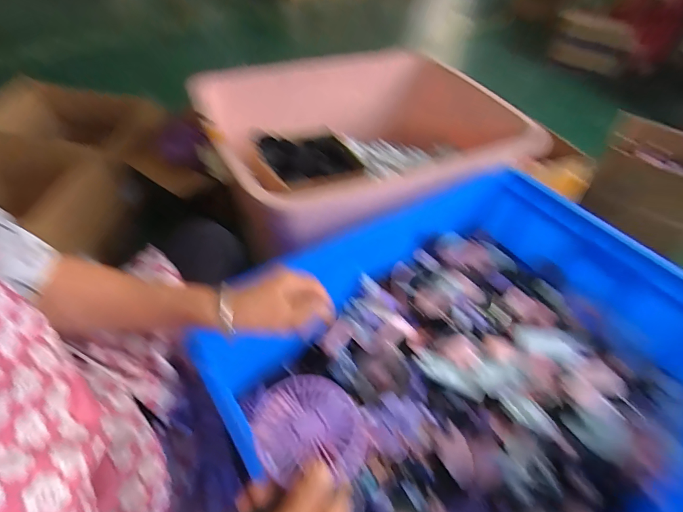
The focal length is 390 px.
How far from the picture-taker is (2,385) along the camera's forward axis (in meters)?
0.217

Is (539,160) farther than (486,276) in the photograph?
Yes

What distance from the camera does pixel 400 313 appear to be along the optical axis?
0.711 m

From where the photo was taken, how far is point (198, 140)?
79.5cm

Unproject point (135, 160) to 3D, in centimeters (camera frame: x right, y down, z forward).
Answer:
(-58.5, -27.0, 109.3)

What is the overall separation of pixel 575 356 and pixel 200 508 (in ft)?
1.959

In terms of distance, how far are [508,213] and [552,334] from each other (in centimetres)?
26.7

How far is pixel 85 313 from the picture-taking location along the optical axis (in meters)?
0.353

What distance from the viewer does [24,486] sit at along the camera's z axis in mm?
207

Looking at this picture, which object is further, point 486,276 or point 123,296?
point 486,276

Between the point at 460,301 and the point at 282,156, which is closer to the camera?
the point at 460,301

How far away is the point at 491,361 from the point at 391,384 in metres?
0.175

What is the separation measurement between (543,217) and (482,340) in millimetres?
281

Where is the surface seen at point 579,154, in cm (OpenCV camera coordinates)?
(67.9, -29.1, 109.9)

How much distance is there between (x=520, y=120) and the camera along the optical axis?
0.895 m

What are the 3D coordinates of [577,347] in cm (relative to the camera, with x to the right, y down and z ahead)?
(39.5, 15.4, 64.5)

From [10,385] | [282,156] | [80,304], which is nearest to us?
[10,385]

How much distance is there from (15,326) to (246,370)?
489mm

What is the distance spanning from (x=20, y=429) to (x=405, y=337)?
0.543 metres

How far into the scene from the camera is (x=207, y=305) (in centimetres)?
37.2

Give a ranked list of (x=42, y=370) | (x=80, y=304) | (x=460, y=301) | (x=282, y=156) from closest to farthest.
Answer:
(x=42, y=370)
(x=80, y=304)
(x=460, y=301)
(x=282, y=156)

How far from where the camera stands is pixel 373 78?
0.981m

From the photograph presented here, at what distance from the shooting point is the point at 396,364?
2.132 ft
